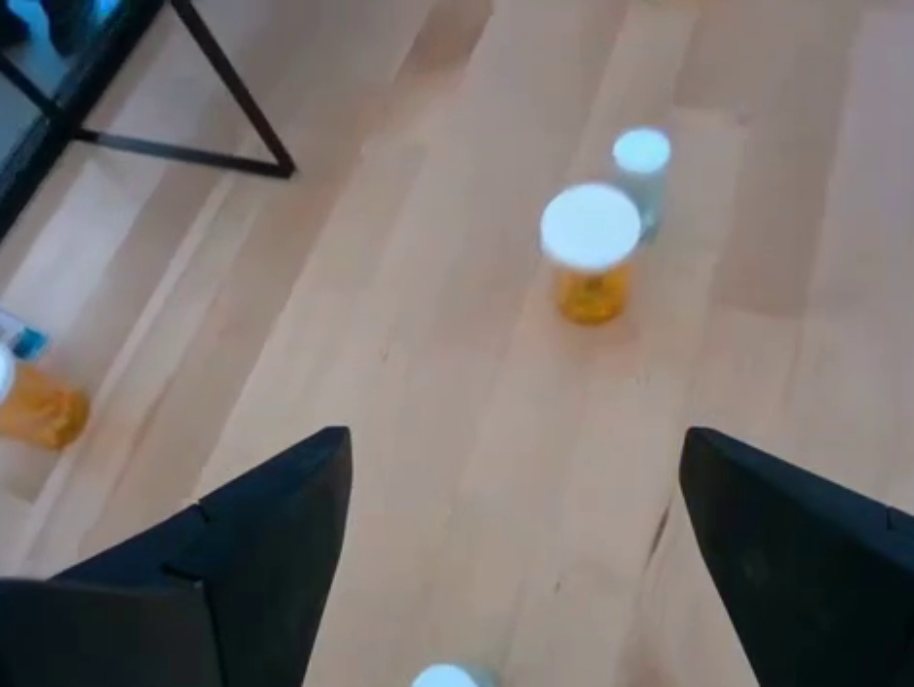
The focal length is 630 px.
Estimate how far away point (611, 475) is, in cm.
30.8
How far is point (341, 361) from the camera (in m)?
0.362
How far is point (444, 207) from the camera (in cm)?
39.1
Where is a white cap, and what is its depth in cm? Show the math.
Position in the image: (592, 216)
Edge pixels: (541, 227), (640, 227)
Size in the image = 640 − 541 = 99 px
Actual size ≈ 4.5 cm
Distance = focal length × actual size / size in the image = 630 × 4.5 / 99 = 28.6 cm
